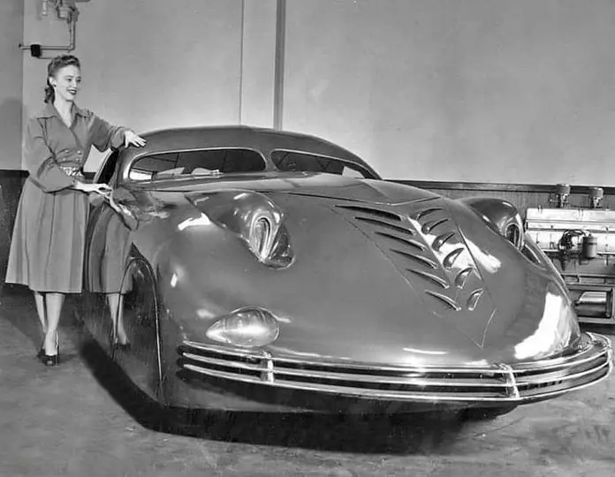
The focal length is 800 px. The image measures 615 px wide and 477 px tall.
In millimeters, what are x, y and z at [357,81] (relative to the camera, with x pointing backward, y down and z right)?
(-5852, -1140, 363)

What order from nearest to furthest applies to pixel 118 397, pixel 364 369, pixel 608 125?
pixel 364 369 → pixel 118 397 → pixel 608 125

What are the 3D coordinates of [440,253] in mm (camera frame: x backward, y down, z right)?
(-2387, 43, 394)

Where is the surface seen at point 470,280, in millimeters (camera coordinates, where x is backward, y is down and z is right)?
(-2338, 122, 474)

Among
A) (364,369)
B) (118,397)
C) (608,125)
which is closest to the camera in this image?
(364,369)

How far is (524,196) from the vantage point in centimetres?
573

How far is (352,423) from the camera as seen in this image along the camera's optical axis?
258 centimetres

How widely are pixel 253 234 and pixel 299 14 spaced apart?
3823 millimetres

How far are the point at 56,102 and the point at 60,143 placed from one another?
0.17 metres

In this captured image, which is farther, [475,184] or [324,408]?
[475,184]

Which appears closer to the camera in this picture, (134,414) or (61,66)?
(134,414)

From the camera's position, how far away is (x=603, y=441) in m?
2.54

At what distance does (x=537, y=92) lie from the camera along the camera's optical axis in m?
5.71

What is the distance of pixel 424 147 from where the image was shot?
19.2ft

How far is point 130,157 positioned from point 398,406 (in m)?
1.65

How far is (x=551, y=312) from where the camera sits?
2.34 m

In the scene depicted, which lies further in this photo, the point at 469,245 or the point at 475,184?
the point at 475,184

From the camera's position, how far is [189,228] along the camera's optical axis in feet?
7.70

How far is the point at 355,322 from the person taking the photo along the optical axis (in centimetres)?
212

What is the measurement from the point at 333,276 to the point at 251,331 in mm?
315

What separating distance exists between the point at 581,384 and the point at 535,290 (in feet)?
1.07

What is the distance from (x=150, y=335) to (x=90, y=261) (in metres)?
1.07

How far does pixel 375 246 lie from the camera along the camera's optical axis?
236 centimetres
